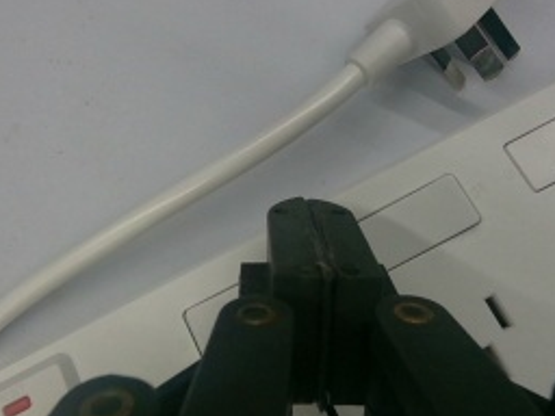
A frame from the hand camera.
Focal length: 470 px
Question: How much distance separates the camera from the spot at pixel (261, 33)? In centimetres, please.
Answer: 15.7 centimetres

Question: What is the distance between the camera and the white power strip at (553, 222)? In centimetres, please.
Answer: 11.1 centimetres

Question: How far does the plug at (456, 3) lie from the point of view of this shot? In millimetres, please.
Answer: 118 millimetres

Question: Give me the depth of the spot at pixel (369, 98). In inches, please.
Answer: 5.9 inches

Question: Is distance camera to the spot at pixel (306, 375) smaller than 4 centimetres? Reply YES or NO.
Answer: NO

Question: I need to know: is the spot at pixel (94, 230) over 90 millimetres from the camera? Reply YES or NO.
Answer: YES

